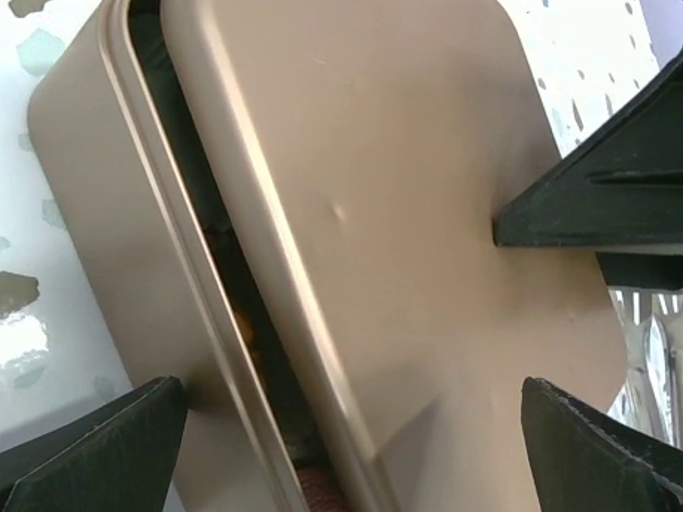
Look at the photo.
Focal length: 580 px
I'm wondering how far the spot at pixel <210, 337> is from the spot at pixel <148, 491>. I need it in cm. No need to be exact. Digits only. 4
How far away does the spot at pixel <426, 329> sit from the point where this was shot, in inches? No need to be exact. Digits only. 6
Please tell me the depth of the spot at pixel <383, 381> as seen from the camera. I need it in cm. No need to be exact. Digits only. 14
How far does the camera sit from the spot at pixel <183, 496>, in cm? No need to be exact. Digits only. 17
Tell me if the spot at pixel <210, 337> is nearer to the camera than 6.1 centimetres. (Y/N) N.
